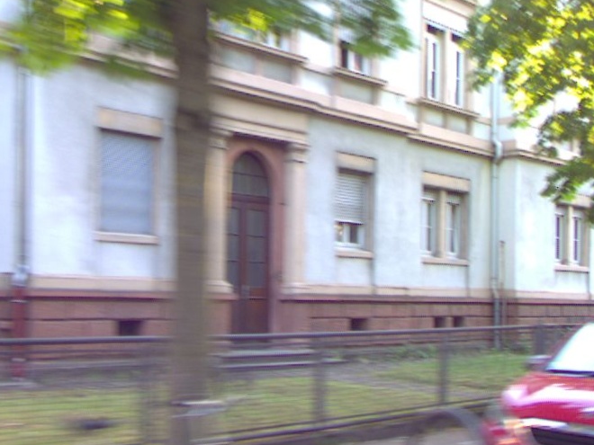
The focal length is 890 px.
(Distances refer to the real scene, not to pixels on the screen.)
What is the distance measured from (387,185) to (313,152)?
7.73 ft

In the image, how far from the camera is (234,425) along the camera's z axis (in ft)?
28.7

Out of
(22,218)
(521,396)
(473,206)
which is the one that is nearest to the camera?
(521,396)

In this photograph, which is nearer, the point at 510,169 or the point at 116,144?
the point at 116,144

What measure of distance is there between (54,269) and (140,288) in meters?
1.60

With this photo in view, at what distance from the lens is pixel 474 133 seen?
22.4 metres

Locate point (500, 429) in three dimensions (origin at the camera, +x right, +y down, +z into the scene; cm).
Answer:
(128, 127, 586)

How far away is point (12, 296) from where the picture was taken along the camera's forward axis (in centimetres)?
1245

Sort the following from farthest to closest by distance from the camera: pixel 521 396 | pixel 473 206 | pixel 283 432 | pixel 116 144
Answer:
1. pixel 473 206
2. pixel 116 144
3. pixel 283 432
4. pixel 521 396

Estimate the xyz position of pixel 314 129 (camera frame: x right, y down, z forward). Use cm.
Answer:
(28, -169, 1755)

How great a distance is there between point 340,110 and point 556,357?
11.8 meters

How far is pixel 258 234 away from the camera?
56.4 ft

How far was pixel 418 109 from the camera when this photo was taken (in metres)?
20.9

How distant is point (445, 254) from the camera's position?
70.3ft

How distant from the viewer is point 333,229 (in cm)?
1781

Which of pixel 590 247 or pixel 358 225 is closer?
pixel 358 225

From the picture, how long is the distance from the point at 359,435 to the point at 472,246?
1404cm

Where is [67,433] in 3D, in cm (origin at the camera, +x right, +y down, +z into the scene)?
(-195, 174, 736)

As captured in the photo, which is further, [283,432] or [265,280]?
[265,280]

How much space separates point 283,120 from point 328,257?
9.06 ft

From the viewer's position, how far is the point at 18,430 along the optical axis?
7356mm

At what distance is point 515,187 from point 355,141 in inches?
239

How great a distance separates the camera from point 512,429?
582 cm
